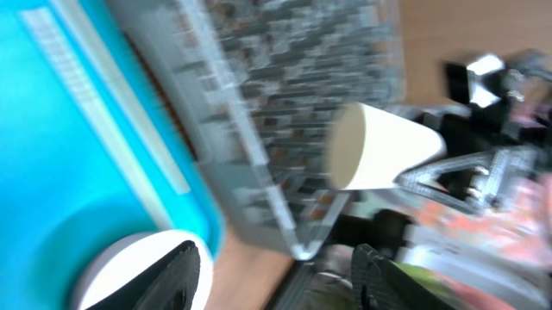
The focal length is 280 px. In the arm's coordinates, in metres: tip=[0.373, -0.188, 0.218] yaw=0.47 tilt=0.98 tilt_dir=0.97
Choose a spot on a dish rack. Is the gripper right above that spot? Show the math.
Dish rack: pixel (260, 64)
Going straight down, the gripper lands at: (62, 186)
Error right in the picture ≈ 0.227 m
Error up in the picture ≈ 0.148 m
Picture right, in the arm's axes = (cos(yaw), sin(yaw)) = (cos(0.47), sin(0.47)) = (0.892, 0.453)
Picture up, in the arm's axes = (-sin(yaw), cos(yaw)) = (-0.453, 0.892)
Move = error right × picture right + error up × picture up = 0.227 × (0.892, 0.453) + 0.148 × (-0.453, 0.892) = (0.135, 0.235) m
New position = tip + move = (0.373, -0.188) + (0.135, 0.235) = (0.508, 0.047) m
Length of the move = √(0.135² + 0.235²) = 0.271 m
Lined up (within 0.02 m)? 0.271 ≥ 0.02, so no
